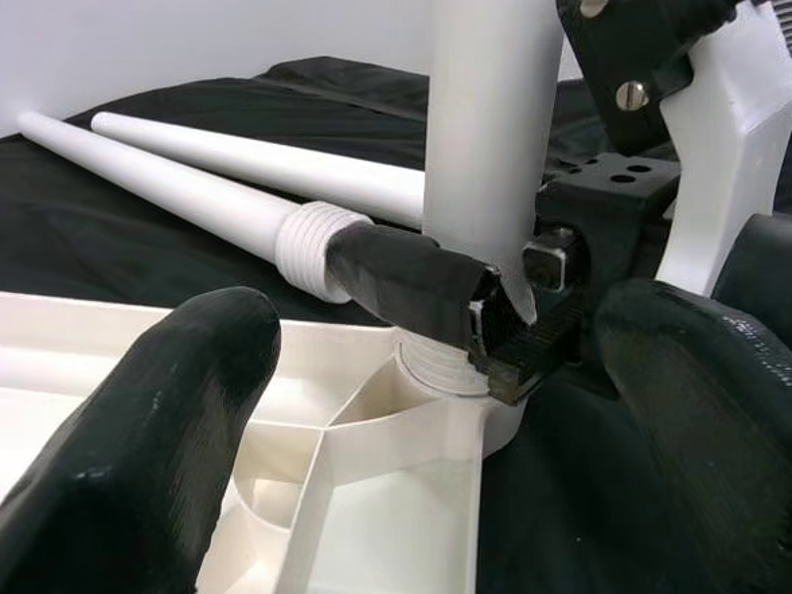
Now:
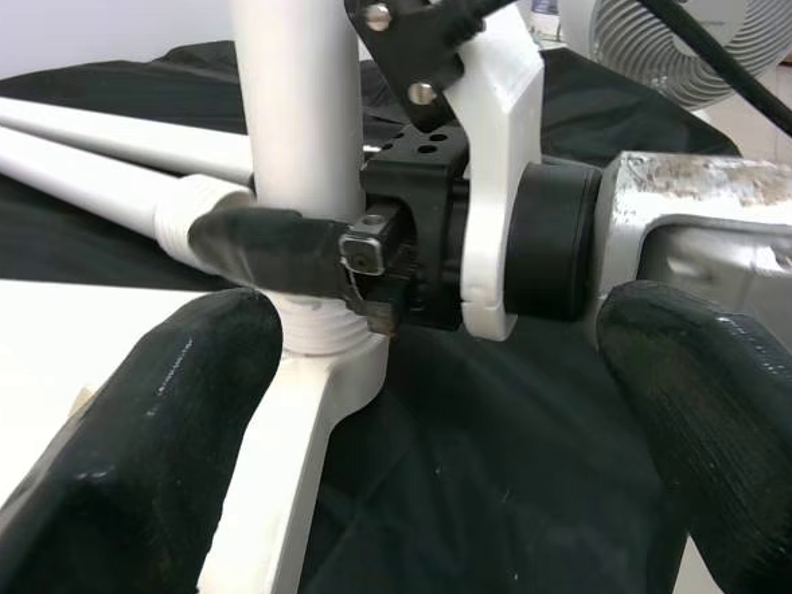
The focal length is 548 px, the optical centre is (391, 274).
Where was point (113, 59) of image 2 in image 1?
[220, 77]
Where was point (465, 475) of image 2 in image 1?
[612, 549]
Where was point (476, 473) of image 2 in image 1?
[624, 548]
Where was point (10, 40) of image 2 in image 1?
[134, 61]
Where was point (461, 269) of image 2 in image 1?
hidden
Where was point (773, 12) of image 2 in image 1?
out of view
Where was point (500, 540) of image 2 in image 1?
out of view
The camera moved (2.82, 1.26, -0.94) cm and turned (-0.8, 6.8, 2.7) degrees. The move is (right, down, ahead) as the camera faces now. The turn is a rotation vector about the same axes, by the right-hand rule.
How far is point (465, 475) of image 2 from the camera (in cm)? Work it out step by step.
Match in image 1: (612, 549)
Lens distortion: small
With the camera's turn undone = (612, 549) rotated by (0.8, -6.8, -2.7) degrees = (550, 520)
Disparity in x = 550 - 465 = 85 px
Pixels from centre = 550 - 391 = 159 px
Depth = (focal length * move right - pixels from centre * move ahead) / disparity = (548 * 2.82 - 159 * (-0.94)) / 85 = (1545.36 - (-149.46)) / 85 = 1694.82 / 85 = 19.9 cm
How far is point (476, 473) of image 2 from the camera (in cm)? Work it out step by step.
Match in image 1: (624, 548)
Lens distortion: small
With the camera's turn undone = (624, 548) rotated by (0.8, -6.8, -2.7) degrees = (561, 518)
Disparity in x = 561 - 476 = 85 px
Pixels from centre = 561 - 391 = 170 px
Depth = (focal length * move right - pixels from centre * move ahead) / disparity = (548 * 2.82 - 170 * (-0.94)) / 85 = (1545.36 - (-159.8)) / 85 = 1705.16 / 85 = 20.1 cm
